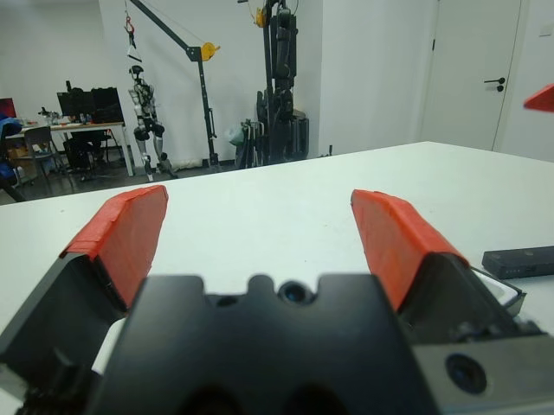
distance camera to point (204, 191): 54.6 centimeters
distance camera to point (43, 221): 41.7 centimeters
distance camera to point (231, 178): 63.7 centimeters
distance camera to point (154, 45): 253.1 centimeters
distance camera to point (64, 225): 40.1 centimeters
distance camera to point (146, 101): 229.9 centimeters
